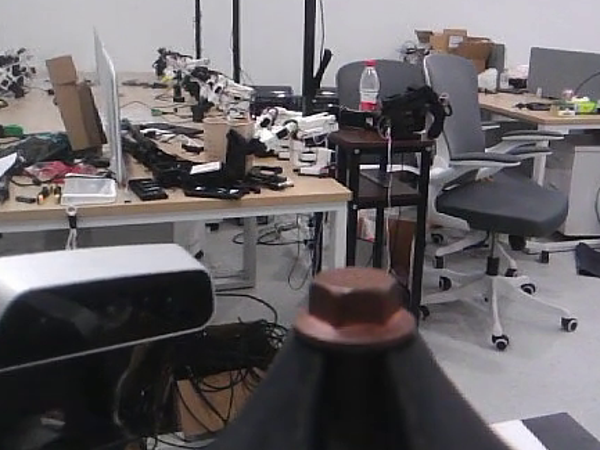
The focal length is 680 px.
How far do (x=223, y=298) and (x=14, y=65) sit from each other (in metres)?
1.59

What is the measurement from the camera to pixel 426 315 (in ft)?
8.88

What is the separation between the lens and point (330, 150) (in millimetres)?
2016

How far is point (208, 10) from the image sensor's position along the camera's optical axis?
383.1cm

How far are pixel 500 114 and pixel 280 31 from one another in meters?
1.39

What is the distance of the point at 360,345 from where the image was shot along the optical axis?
0.10 m

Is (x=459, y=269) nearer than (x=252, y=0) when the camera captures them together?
Yes

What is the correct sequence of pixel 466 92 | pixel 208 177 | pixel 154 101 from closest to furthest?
pixel 208 177, pixel 466 92, pixel 154 101

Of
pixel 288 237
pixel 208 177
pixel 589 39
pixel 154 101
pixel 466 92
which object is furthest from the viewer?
pixel 589 39

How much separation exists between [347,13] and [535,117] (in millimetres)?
1427

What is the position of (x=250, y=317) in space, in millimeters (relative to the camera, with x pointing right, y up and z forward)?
(-189, -354, 2644)

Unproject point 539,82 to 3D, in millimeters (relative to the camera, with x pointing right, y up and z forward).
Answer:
(1334, 794, 3677)

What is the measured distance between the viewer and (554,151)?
3.40 m

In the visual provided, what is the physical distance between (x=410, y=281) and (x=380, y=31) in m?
2.24

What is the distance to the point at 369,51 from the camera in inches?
162.85

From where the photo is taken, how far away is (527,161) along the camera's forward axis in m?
3.27

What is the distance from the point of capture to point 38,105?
9.806 feet

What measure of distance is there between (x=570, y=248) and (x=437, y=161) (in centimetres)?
133.0

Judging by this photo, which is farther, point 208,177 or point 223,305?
point 223,305

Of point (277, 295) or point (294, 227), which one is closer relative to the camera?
point (277, 295)

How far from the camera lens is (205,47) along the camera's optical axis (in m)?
3.89

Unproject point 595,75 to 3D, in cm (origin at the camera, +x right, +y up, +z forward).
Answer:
(152.2, 77.1, 339.2)

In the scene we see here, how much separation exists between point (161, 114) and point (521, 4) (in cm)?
265.7
